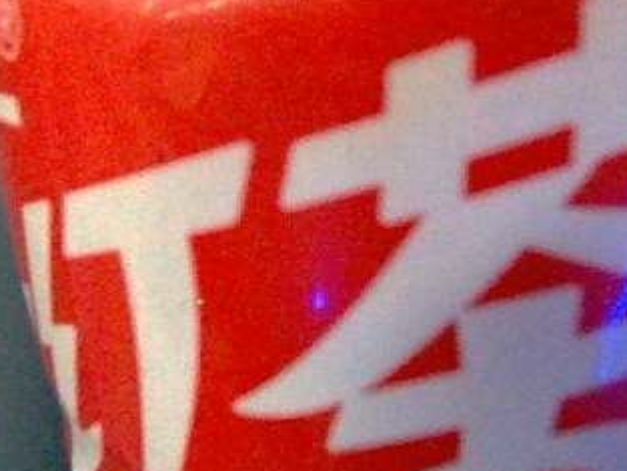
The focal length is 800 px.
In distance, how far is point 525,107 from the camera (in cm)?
7.0

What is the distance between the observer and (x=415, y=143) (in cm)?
7.0

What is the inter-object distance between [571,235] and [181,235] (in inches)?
1.40

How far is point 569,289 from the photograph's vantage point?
0.234 feet

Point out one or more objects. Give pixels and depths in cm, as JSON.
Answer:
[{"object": "red drink can", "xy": [449, 193], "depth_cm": 7.0}]

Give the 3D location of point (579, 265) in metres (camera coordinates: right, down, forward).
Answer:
(0.024, 0.003, 0.071)

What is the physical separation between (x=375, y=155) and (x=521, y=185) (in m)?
0.01

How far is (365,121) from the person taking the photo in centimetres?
7.0

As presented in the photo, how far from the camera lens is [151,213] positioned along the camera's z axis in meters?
0.08

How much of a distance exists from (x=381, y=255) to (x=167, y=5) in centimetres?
3.0

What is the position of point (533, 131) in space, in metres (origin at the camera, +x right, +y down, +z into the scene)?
(0.019, -0.009, 0.070)

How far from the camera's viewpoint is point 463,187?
0.07 metres

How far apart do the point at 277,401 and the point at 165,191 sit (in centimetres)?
2.2

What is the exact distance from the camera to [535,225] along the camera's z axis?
7.1 centimetres

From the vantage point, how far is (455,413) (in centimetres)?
7.2
